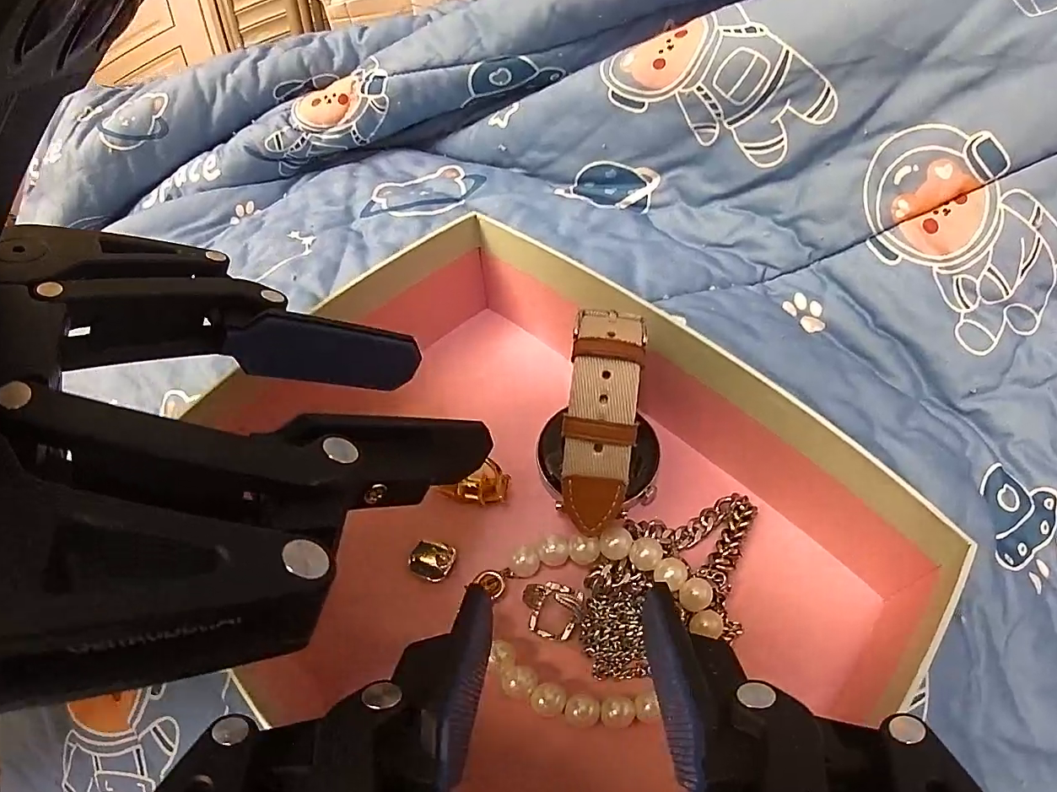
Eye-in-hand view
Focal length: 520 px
1. Whats the length of the watch @ x=610, y=342
Measure in centimetres. Digits only.
5.8
2. How wide must the gripper open to fit around the watch @ x=610, y=342 (centimetres)? Digits only.
1.8
3. Checking: how far is the watch @ x=610, y=342 from my camera right now (centimetres)? Digits only.
12.4
4. Distance of the blanket @ x=934, y=175 relative to the watch @ x=610, y=342 (centimetres)? Digits only.
17.5
